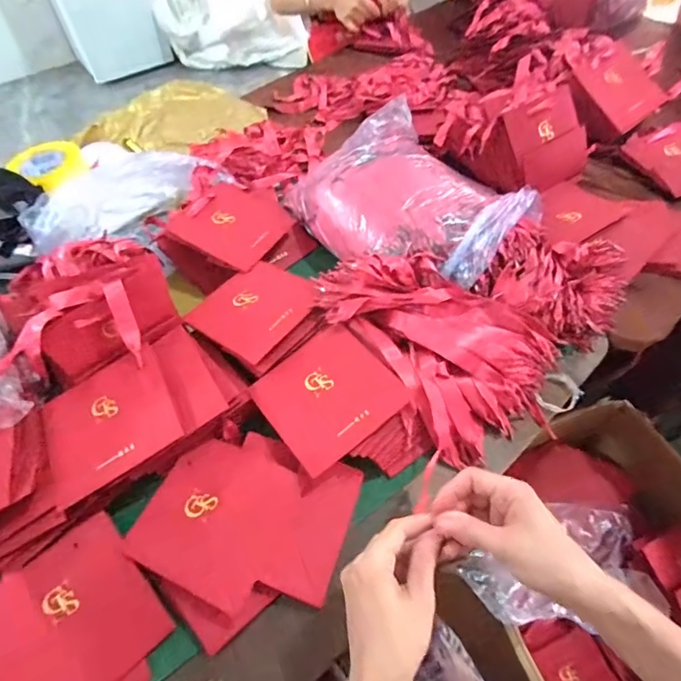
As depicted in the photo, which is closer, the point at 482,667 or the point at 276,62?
the point at 482,667

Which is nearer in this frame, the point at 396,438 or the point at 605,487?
the point at 396,438

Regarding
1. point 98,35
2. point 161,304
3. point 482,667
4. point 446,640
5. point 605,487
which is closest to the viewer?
point 446,640

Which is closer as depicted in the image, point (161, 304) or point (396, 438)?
point (396, 438)

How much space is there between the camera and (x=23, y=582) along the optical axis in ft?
1.412

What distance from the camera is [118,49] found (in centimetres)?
197.4

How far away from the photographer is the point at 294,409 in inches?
20.19

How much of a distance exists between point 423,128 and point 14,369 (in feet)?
2.664

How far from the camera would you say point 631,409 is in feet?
2.716

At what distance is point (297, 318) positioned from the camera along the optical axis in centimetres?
56.6

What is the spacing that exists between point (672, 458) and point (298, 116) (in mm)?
967

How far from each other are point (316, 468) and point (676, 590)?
0.665 metres

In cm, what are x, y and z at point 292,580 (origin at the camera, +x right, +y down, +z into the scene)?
(-4.6, 22.9, 44.2)

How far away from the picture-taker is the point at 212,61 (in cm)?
201.7

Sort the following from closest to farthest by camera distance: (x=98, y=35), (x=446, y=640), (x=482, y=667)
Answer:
(x=446, y=640) → (x=482, y=667) → (x=98, y=35)

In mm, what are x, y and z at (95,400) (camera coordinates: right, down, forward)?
(-273, 67, 515)

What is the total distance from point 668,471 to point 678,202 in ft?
1.444

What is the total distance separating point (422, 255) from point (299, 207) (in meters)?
0.230

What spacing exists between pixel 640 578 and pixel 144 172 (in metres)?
0.995

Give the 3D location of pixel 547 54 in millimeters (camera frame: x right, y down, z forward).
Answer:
(378, -522, 847)

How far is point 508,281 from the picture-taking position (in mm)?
592

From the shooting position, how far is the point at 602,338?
0.598m

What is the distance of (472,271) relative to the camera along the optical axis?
578mm
